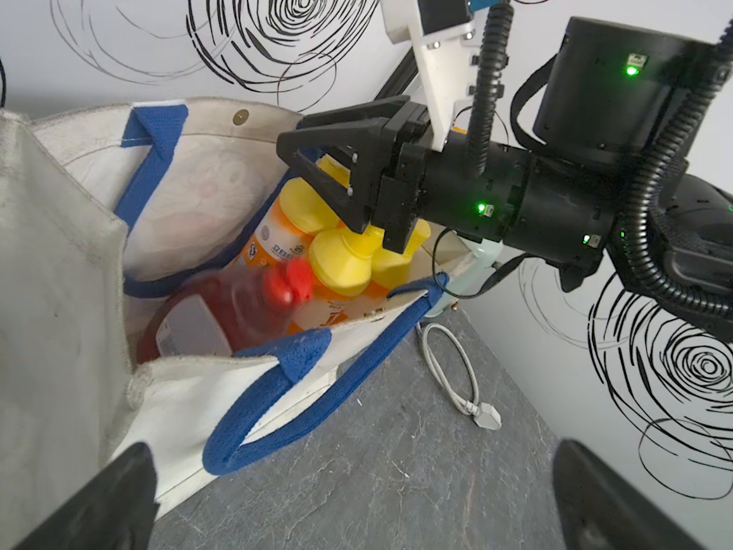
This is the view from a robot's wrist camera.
Among the yellow cap located at (342, 252) and the blue handle located at (228, 455), the end effector's fingertips are closer to the blue handle.
From the hand's current position, the white shopping bag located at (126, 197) is to the left.
The forward distance from the fingertips along the tool axis to the white shopping bag is 7.3 inches.
